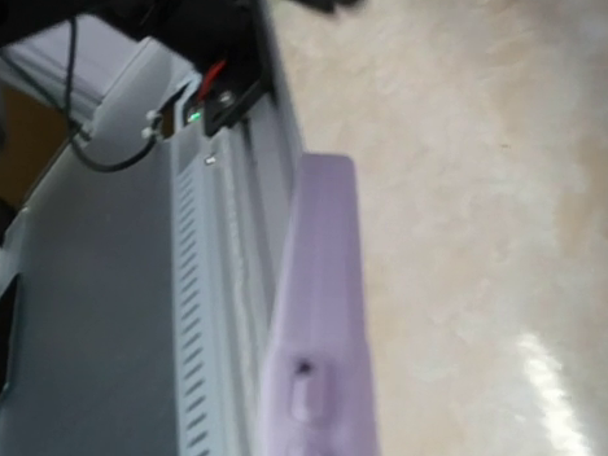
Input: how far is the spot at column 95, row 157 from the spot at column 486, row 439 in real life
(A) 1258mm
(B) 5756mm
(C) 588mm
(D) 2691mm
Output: (C) 588mm
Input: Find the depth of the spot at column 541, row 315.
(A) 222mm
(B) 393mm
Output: (A) 222mm
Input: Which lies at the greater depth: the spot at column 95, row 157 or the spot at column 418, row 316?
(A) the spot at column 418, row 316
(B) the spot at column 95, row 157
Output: (B) the spot at column 95, row 157
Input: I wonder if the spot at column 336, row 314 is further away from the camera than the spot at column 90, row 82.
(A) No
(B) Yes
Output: (A) No
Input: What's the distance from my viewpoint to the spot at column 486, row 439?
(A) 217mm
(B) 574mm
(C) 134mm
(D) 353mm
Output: (A) 217mm
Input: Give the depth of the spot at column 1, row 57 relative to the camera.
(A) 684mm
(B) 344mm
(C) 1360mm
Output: (A) 684mm
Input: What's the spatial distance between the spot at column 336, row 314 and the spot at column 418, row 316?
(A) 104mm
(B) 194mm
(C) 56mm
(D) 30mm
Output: (B) 194mm
